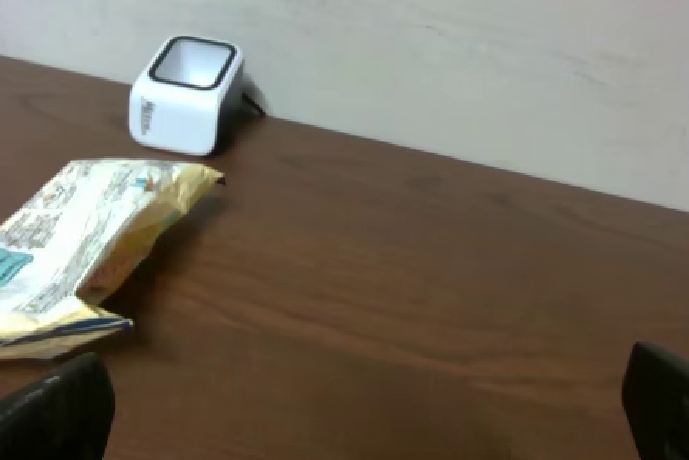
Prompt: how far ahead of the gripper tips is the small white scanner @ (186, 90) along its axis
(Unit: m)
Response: 0.415 m

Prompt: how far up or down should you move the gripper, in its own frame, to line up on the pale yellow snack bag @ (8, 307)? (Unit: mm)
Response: down 74 mm

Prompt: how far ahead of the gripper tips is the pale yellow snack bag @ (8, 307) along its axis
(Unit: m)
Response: 0.133 m

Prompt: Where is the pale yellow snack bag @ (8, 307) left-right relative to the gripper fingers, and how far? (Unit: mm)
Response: left 175 mm

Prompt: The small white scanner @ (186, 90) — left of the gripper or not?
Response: yes

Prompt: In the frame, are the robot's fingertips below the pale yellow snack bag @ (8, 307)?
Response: yes

